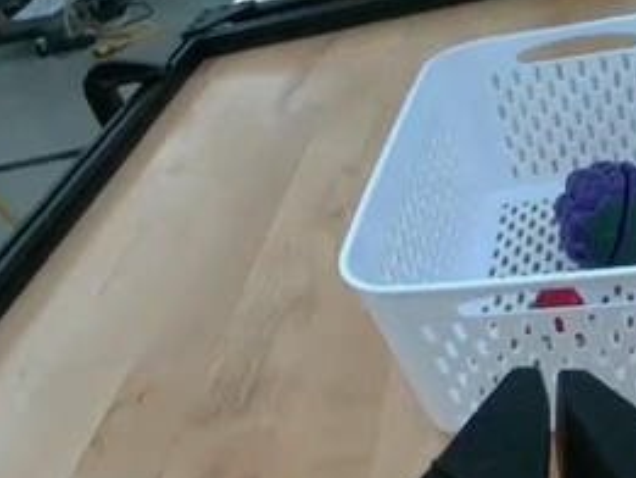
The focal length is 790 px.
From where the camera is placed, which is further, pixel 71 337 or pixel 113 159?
pixel 113 159

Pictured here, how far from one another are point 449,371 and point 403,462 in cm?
5.3

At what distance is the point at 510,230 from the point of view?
1.271ft

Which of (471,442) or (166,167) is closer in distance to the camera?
(471,442)

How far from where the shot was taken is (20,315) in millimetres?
492

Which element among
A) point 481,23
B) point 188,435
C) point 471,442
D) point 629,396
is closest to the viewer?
point 471,442

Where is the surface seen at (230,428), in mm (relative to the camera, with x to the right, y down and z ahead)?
(-36, 81, 348)

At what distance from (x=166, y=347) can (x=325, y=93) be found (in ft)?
0.863

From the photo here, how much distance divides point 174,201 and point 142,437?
0.211m

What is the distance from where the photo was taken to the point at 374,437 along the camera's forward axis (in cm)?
31.2

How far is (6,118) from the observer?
344.4 centimetres

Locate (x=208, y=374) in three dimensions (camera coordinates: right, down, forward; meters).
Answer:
(-0.049, 0.063, 0.384)

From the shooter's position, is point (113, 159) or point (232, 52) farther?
point (232, 52)

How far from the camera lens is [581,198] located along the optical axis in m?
0.329

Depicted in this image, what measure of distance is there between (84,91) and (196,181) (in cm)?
22.0

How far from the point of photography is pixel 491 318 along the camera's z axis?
24.0cm

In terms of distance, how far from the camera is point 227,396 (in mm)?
365

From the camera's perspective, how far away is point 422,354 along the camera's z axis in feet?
0.855

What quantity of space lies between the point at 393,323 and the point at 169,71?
0.511m

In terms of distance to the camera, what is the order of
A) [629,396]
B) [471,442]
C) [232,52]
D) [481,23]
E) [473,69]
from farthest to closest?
[232,52]
[481,23]
[473,69]
[629,396]
[471,442]

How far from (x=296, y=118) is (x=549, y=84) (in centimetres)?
24.6

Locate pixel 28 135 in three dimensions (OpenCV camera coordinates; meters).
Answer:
(-1.042, -0.378, 3.206)

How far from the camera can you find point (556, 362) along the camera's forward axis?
0.248m
